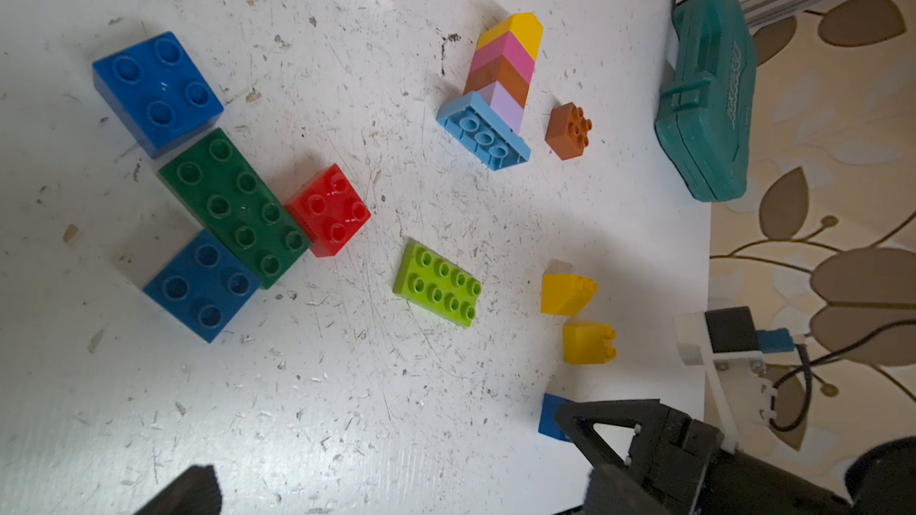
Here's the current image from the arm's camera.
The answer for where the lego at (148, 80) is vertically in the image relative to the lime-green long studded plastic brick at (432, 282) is up.
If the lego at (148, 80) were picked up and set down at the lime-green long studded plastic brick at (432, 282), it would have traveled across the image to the right.
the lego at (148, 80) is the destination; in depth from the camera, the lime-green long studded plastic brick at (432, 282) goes closer
